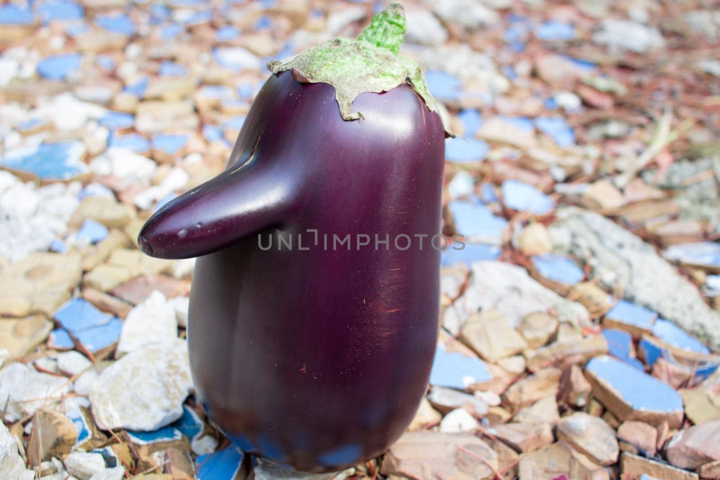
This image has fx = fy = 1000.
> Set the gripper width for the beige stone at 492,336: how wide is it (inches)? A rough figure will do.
1 inch
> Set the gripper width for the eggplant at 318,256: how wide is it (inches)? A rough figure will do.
4 inches
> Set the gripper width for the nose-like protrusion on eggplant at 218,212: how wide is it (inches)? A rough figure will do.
1 inch
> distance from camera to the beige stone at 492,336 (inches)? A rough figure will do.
21 inches
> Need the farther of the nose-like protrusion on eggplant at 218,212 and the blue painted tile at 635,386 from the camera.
the blue painted tile
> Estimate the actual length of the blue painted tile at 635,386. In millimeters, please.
52 millimeters
